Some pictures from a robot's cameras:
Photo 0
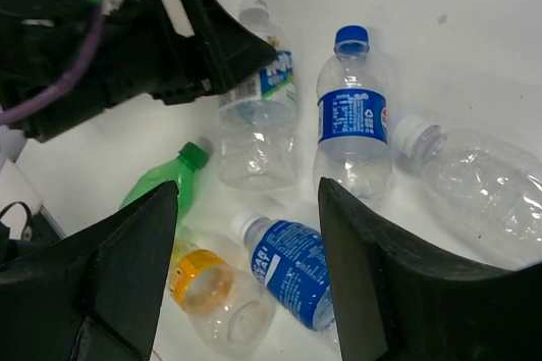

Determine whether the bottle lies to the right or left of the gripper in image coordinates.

right

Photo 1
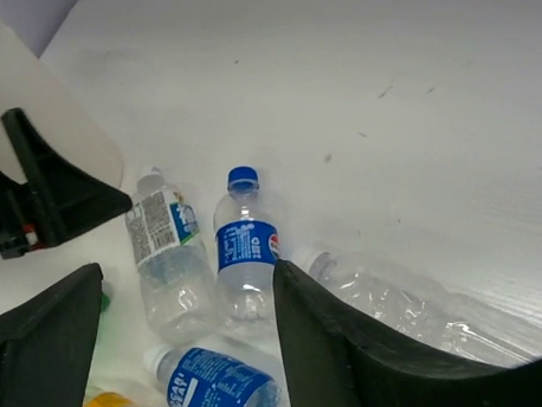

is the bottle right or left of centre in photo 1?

left

